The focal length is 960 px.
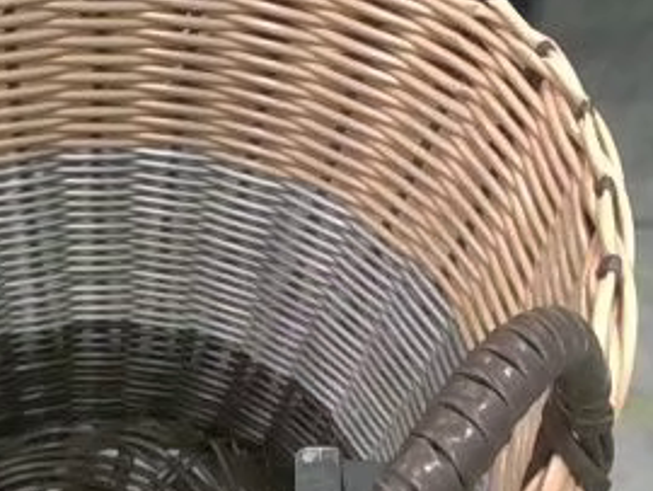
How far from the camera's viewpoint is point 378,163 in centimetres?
42.5

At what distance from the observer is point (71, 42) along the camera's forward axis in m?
0.41

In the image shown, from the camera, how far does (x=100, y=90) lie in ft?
1.41

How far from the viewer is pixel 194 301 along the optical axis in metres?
0.49

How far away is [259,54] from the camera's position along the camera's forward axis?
0.42 m

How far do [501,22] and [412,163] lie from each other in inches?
2.90

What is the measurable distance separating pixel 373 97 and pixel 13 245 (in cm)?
18.6

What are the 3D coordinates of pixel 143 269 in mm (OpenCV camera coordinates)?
(-93, 12, 482)

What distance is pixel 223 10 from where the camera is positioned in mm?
419

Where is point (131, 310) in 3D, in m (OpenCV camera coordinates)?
(-0.101, 0.034, 0.493)

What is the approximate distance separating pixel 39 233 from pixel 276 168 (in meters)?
0.12

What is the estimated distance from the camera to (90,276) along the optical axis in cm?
47.8

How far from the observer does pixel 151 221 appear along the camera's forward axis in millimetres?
468

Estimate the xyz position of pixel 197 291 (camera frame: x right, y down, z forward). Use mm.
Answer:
(-67, 23, 489)

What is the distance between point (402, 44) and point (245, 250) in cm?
13.5

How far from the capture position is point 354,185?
1.427ft
